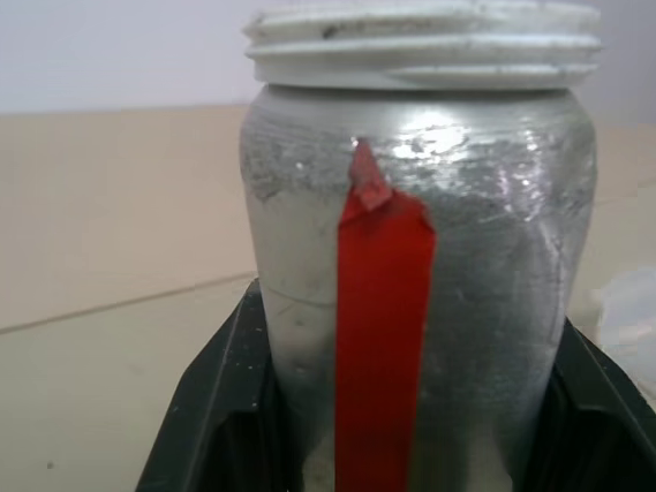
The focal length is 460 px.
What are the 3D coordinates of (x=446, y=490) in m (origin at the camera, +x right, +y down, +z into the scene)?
(0.016, 0.034, 0.061)

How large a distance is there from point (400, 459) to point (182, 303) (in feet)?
0.518

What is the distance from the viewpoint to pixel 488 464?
0.200 feet

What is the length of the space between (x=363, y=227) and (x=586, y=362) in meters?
0.041

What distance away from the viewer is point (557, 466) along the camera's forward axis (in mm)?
62

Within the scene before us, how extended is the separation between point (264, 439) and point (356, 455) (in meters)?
0.012

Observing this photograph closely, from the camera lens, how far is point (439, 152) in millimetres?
53

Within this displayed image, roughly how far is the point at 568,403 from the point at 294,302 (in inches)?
1.54

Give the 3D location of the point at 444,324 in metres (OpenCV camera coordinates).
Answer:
(0.014, 0.009, 0.053)

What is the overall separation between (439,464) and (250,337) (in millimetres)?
32

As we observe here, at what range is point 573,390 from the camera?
60 millimetres

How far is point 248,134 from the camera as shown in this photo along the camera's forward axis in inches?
2.40

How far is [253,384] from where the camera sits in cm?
6.1

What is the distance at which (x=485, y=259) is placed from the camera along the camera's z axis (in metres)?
0.053

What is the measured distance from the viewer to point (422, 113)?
54 millimetres

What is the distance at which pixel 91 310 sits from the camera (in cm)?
19.0

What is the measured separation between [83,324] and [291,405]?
5.95 inches

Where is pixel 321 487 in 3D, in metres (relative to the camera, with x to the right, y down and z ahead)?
(-0.001, 0.035, 0.066)
